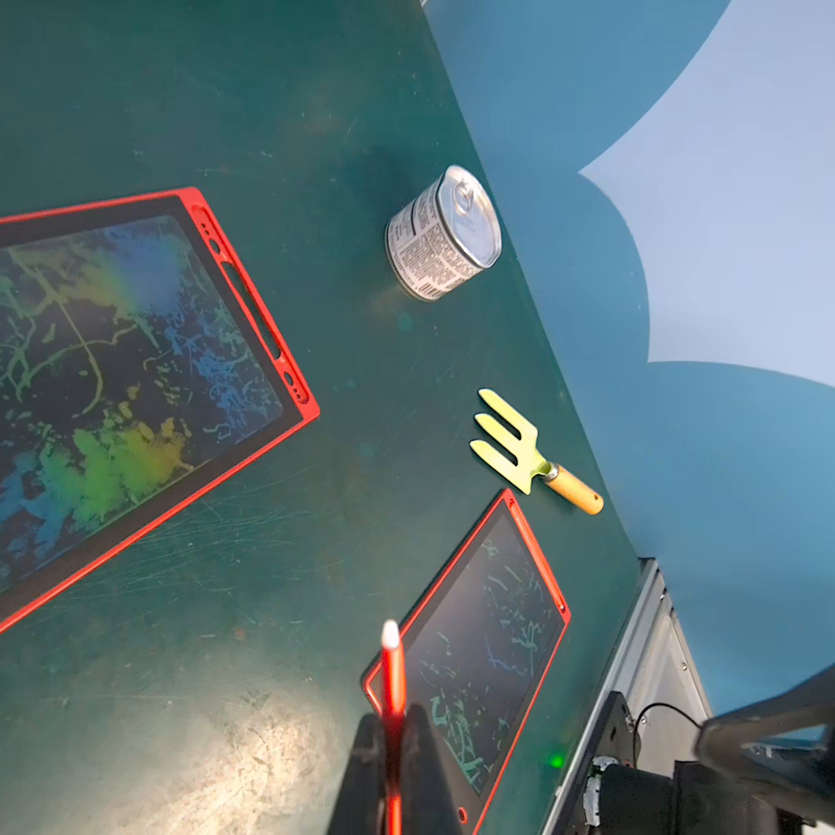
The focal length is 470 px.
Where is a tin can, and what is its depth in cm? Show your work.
Pixel: (442, 234)
Endpoints: (391, 266), (491, 203)
Size in pixels = sqrt((491 - 391)^2 + (266 - 203)^2) = 118 px
True size: about 9.2 cm
Depth = focal length * true size / size in pixels = 470 * 9.2 / 118 = 36.6 cm
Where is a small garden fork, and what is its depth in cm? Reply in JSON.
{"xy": [525, 452], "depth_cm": 45.0}
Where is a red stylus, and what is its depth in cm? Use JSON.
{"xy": [392, 669], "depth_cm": 8.6}
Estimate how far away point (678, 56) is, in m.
0.418
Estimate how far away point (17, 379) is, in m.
0.199
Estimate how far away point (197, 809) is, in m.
0.216
